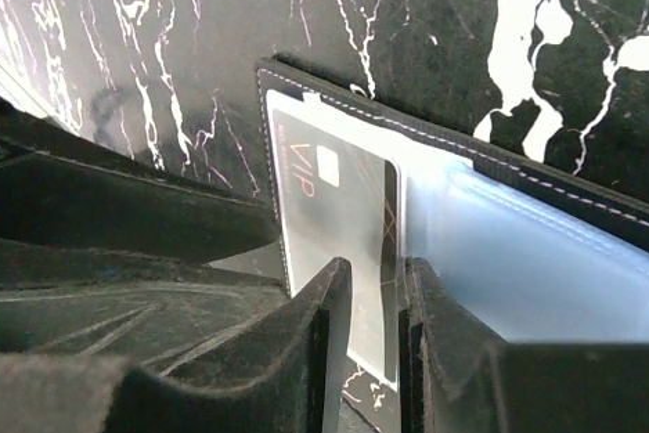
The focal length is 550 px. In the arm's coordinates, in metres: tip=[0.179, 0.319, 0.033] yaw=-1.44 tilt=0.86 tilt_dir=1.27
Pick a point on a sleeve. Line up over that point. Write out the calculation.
Sleeve: pixel (568, 269)
Where the gripper would land: (397, 251)
Offset right in the picture ≈ 0.049 m
Offset up in the picture ≈ 0.021 m (measured parallel to the ground, though from here the point appears below the landing spot)
Picture right, in the arm's axes = (cos(yaw), sin(yaw)) = (cos(-1.44), sin(-1.44)) = (0.130, -0.991)
Picture up, in the arm's axes = (-sin(yaw), cos(yaw)) = (0.991, 0.130)
Move = offset right × picture right + offset up × picture up = 0.049 × (0.130, -0.991) + 0.021 × (0.991, 0.130) = (0.027, -0.046) m
Goal = tip + move = (0.179, 0.319) + (0.027, -0.046) = (0.206, 0.273) m
Distance to move = √(0.027² + (-0.046)²) = 0.053 m
Already lined up (within 0.02 m)? 0.053 ≥ 0.02, so no
